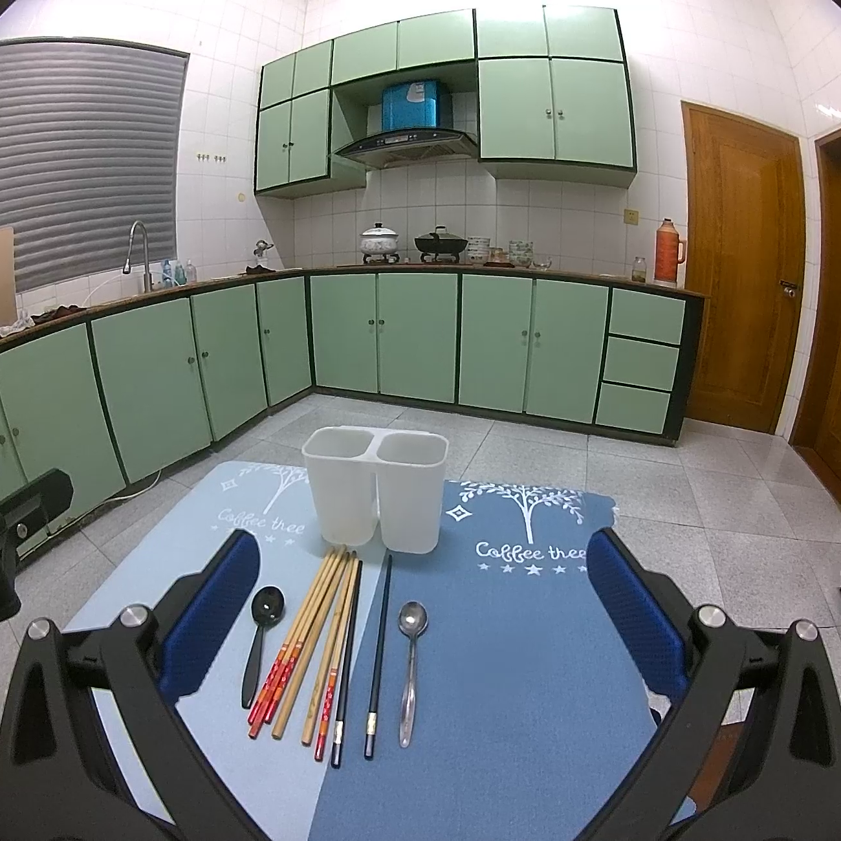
the tall wooden chopstick at (356, 565) camera range	0.414 m.
distance from the metal spoon at (413, 620) to the black spoon at (266, 609)	0.145 m.
the white two-compartment holder - width	0.143 m.
